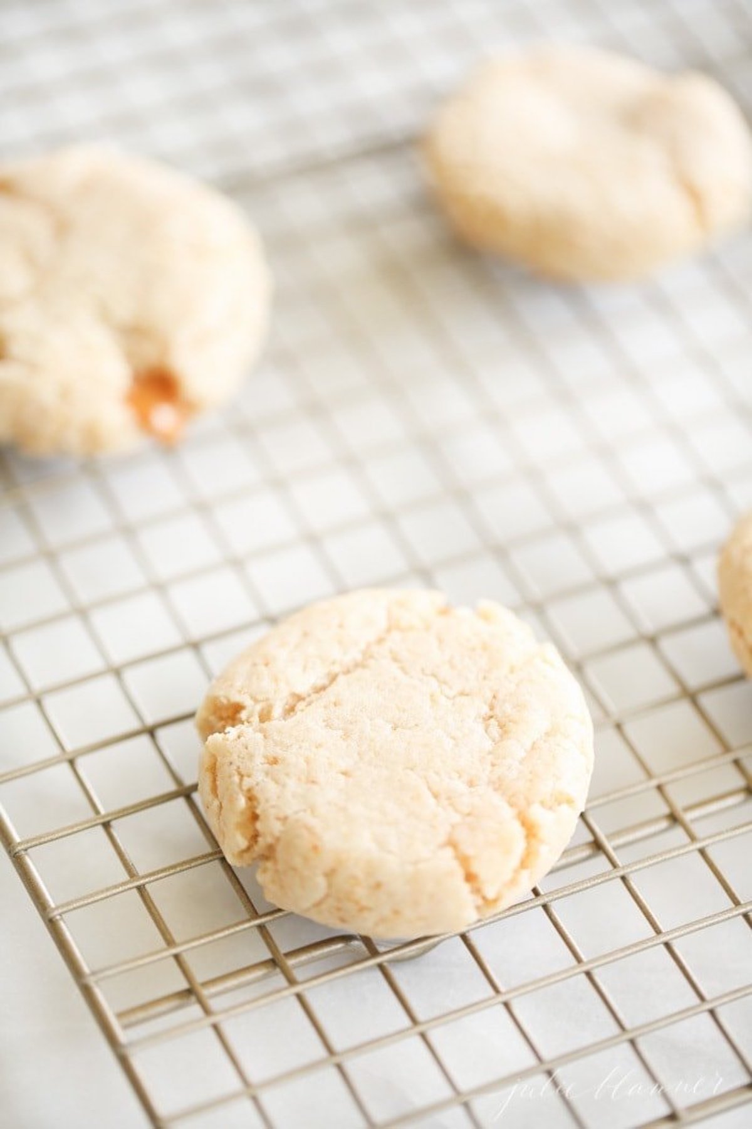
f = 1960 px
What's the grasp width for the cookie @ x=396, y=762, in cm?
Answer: About 6.3 cm.
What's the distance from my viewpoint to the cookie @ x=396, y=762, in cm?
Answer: About 31.4 cm.
